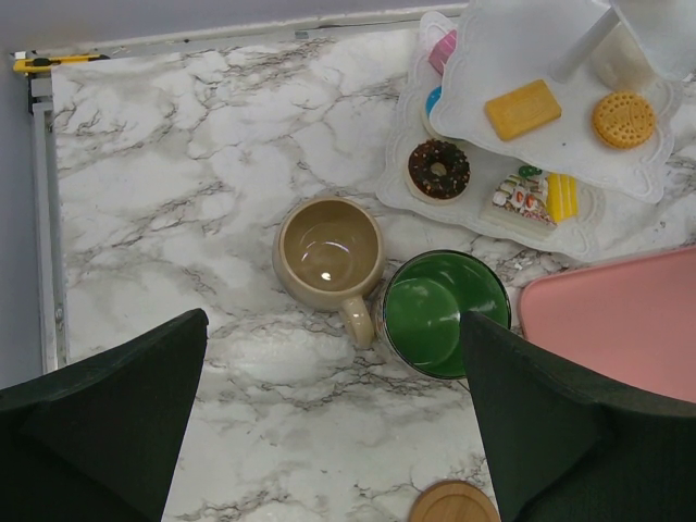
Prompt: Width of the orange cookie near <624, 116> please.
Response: About 2.0 inches

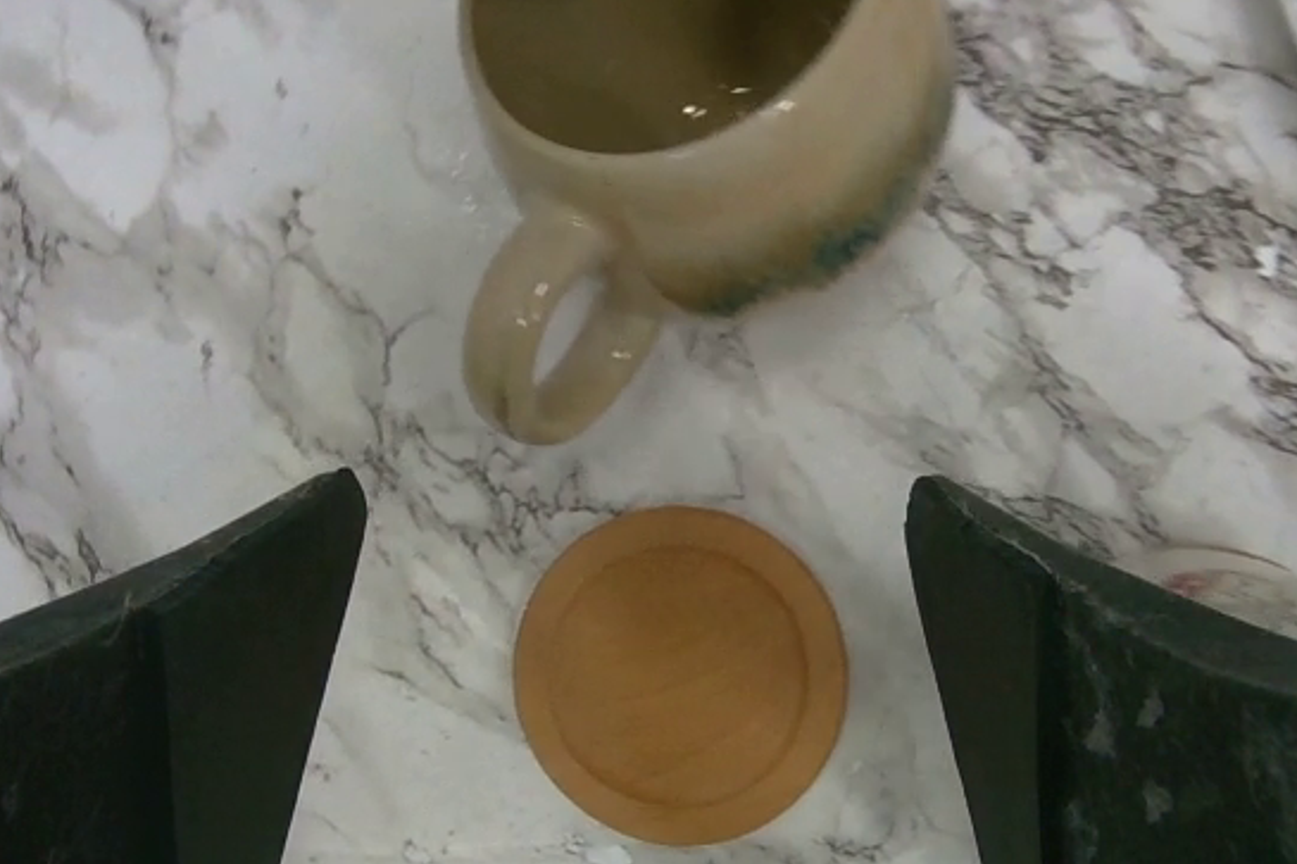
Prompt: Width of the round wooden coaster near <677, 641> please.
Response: About 3.5 inches

